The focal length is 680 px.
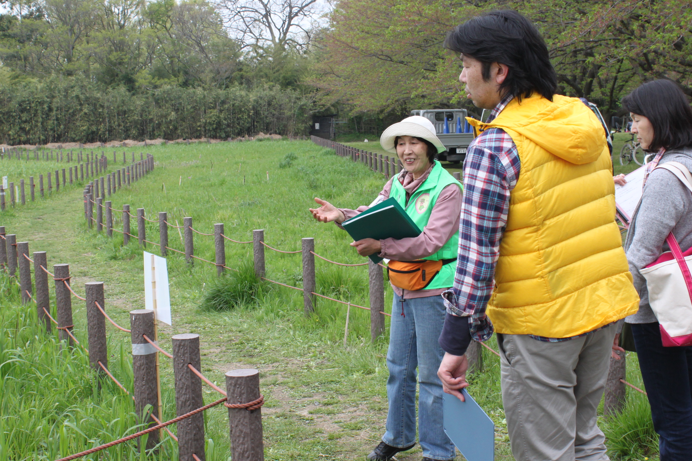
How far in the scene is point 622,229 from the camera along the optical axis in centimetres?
557

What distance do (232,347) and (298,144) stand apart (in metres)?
34.3

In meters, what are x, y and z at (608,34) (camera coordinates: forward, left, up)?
(11.36, -4.39, 3.27)

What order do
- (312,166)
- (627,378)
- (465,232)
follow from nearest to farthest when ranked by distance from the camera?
(465,232) < (627,378) < (312,166)

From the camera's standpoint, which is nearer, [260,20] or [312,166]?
[312,166]

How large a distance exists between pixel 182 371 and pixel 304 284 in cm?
329

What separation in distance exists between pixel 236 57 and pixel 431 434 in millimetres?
50596

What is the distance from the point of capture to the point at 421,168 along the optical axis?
10.4 feet

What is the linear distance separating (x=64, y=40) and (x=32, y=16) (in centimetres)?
390

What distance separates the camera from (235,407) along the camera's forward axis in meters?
2.36

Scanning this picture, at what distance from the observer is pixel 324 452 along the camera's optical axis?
3.61 metres

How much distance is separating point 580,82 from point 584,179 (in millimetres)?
15380

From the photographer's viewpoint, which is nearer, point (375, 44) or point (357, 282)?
point (357, 282)

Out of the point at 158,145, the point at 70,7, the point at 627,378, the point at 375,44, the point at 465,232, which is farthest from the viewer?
the point at 70,7

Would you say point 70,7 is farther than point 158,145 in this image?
Yes

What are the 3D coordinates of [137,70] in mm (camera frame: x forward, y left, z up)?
(48957, 14834, 11393)

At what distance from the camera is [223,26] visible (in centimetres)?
5180

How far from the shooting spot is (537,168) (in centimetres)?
192

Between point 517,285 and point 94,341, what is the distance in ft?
9.11

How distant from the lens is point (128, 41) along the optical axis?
48183 mm

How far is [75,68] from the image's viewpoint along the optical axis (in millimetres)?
46959

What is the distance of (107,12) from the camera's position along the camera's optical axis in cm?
5113

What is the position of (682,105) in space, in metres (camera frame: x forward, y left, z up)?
(2.46, -1.22, 0.45)
